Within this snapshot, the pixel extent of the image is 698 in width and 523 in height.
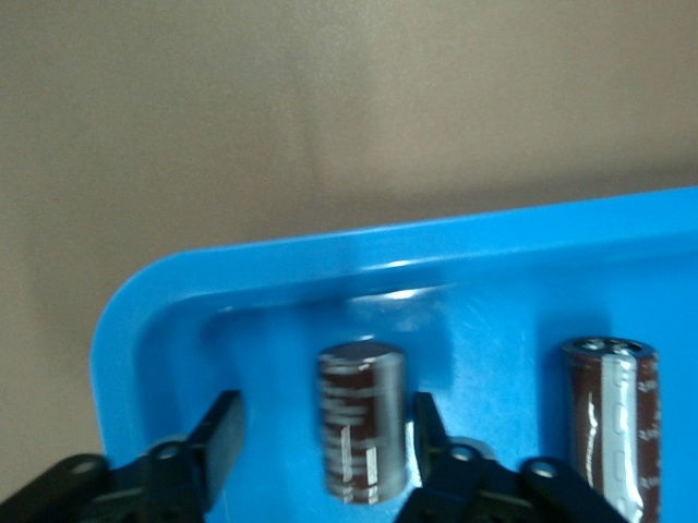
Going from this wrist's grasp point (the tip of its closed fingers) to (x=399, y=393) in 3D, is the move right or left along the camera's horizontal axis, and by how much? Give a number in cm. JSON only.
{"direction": "right", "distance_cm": 2.7}

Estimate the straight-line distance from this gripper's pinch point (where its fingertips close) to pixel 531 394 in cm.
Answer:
8.1

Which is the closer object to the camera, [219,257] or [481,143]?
[219,257]

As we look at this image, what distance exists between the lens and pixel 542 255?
13.9 cm

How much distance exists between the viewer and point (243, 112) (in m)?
0.15

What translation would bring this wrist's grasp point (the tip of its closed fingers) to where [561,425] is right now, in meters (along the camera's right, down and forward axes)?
(0.093, 0.001, 0.001)

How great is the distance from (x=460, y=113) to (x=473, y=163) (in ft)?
0.06

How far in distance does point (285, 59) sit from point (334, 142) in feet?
0.11

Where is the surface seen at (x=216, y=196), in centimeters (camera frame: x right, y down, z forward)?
(-4.9, -2.5, 15.3)

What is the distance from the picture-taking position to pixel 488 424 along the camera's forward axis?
0.538 feet

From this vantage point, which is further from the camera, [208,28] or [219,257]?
[208,28]

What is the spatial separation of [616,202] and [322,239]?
0.299 feet

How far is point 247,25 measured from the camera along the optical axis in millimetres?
150

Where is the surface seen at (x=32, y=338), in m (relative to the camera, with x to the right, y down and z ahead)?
(-0.117, 0.026, 0.153)

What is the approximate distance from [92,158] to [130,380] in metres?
0.08

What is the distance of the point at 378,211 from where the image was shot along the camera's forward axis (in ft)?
0.52

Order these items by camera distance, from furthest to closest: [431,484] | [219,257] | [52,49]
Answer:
[52,49]
[219,257]
[431,484]

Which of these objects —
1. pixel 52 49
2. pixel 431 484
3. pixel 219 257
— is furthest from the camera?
pixel 52 49

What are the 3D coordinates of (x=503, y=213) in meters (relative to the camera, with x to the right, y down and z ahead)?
(0.045, -0.016, 0.127)

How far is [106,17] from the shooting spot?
14.6 cm

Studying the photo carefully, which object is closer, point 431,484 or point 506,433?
point 431,484

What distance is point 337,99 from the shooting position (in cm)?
15.4

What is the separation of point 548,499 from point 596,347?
7.3 cm

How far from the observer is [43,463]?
6.19 inches

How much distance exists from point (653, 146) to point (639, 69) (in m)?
0.03

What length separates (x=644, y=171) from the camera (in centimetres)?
16.2
